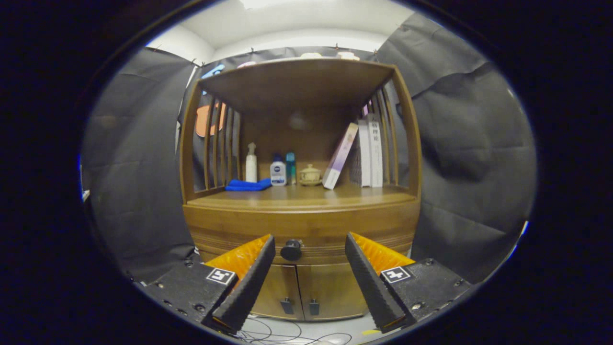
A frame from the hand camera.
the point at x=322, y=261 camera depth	27.8 cm.
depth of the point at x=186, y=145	28.0 cm.
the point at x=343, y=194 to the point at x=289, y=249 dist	20.5 cm.
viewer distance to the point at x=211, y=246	27.7 cm.
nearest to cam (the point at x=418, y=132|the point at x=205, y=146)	The point at x=418, y=132.
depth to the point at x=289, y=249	24.2 cm.
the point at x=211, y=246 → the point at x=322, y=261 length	26.7 cm.
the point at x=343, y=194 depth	38.0 cm.
